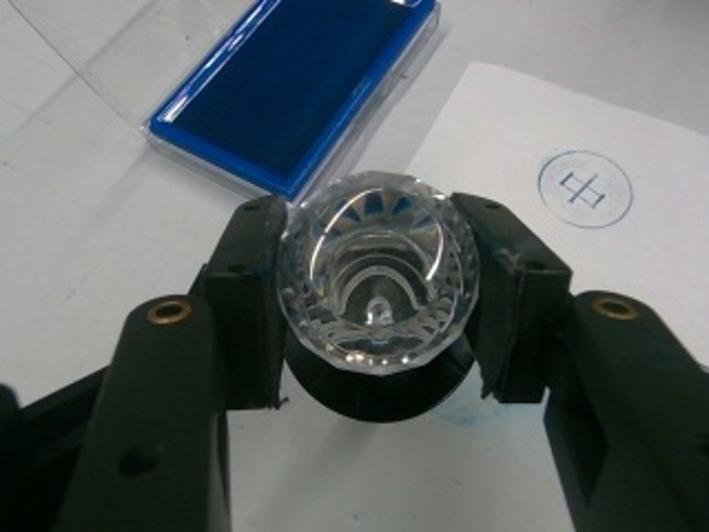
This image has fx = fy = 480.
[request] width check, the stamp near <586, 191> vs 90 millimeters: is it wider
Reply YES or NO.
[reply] NO
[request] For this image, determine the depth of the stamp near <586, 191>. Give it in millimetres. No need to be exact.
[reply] 209 millimeters
